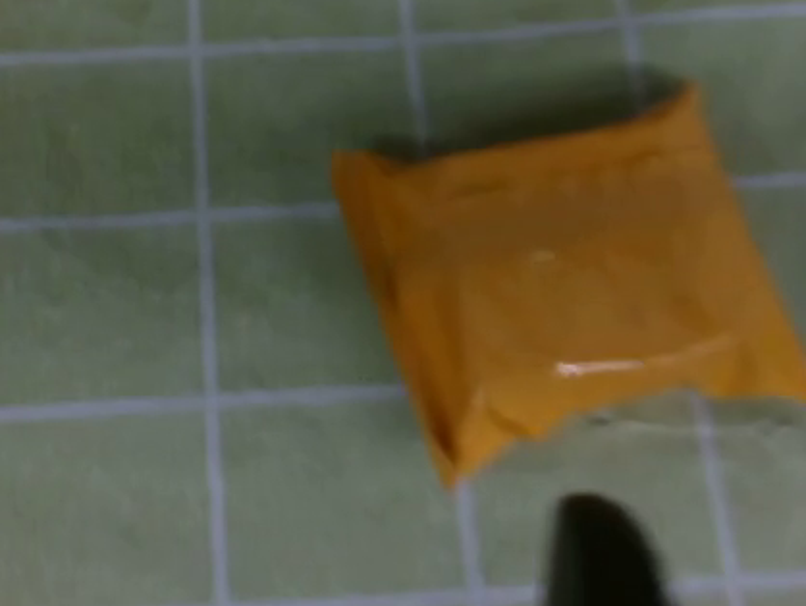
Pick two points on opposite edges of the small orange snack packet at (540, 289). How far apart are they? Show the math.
True size ≈ 7.2 cm
Endpoints: (387, 334), (748, 230)
Apparent size = √((748 - 387)² + (334 - 230)²) = 376 px
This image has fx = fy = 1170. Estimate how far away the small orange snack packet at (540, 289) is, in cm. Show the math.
Depth = focal length · true size / apparent size = 1170 · 7.2 / 376 = 22.4 cm
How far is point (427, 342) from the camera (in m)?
0.217
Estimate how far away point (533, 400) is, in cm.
21.1
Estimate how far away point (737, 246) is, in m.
0.221
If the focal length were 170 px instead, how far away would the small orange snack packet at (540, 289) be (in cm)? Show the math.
Depth = focal length · true size / apparent size = 170 · 7.2 / 376 = 3.3 cm
